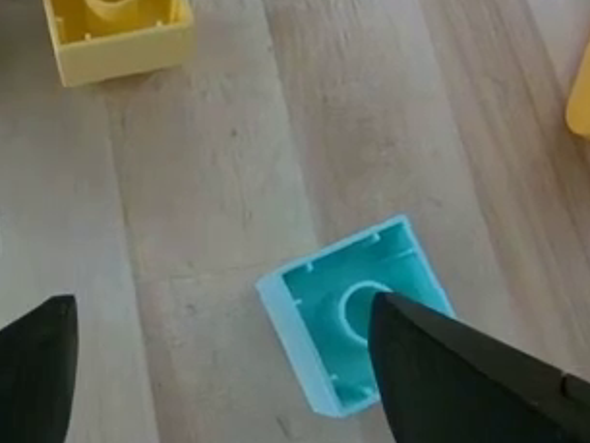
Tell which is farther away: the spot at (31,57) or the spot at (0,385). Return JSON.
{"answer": "spot at (31,57)"}
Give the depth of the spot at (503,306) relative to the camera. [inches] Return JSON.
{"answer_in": 6.6}
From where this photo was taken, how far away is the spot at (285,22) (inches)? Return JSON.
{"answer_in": 6.7}
